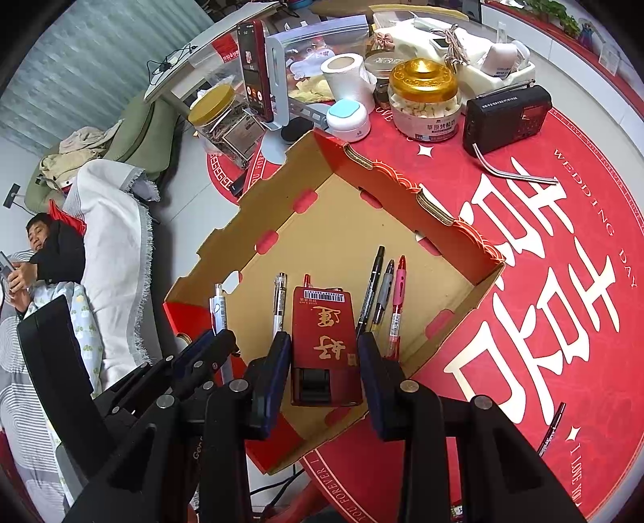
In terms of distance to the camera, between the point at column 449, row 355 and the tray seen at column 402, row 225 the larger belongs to the tray seen at column 402, row 225.
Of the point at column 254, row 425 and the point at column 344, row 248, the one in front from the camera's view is the point at column 254, row 425.
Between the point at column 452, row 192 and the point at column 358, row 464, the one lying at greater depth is the point at column 452, row 192.
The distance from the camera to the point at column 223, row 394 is 6.9 cm.
